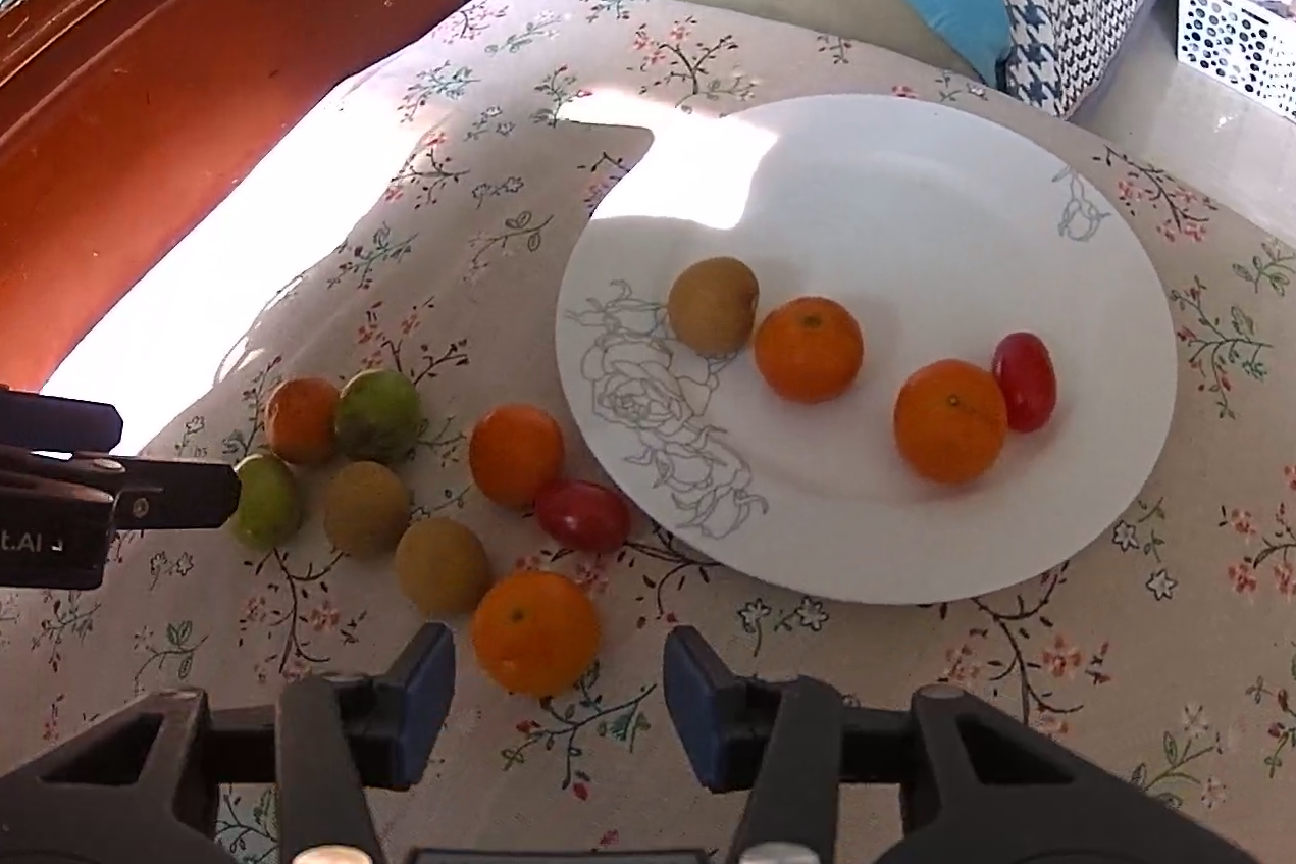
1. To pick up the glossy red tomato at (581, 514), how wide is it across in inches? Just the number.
0.8
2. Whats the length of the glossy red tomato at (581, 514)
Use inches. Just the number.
1.1
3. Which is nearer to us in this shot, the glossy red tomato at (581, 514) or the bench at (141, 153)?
glossy red tomato
